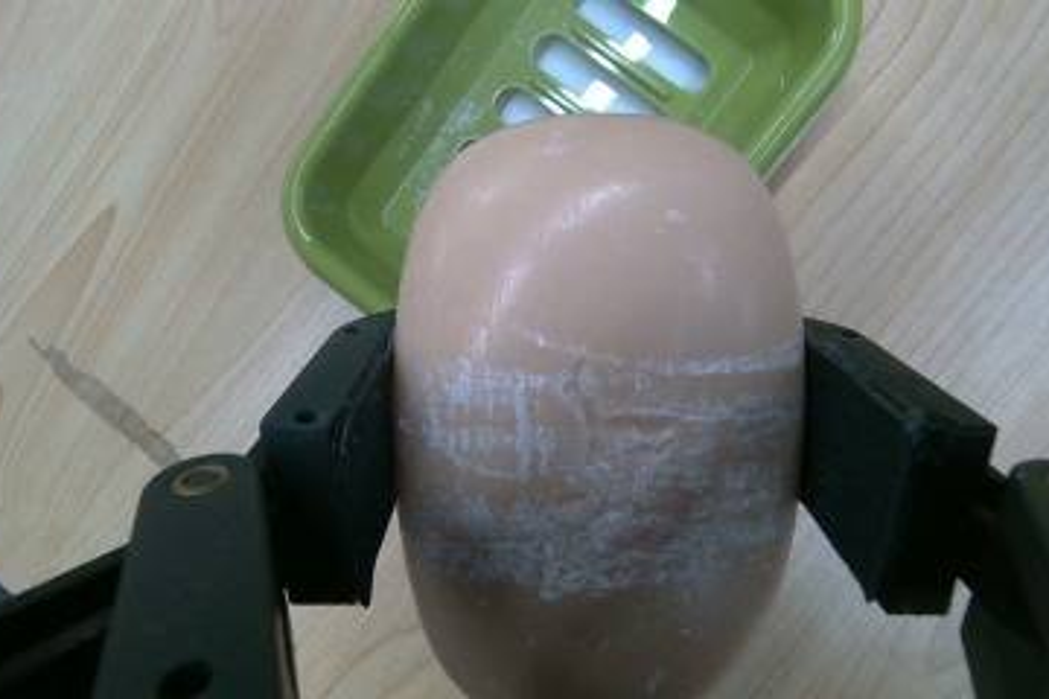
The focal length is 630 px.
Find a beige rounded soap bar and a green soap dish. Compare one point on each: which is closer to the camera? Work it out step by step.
Beige rounded soap bar: at (598, 342), depth ≈ 6.8 cm
Green soap dish: at (729, 65), depth ≈ 16.4 cm
Compare the depths: 6.8 < 16.4
Closer to the camera: beige rounded soap bar
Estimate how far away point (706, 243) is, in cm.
7.1
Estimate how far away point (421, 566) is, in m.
0.08
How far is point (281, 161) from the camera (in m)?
0.19
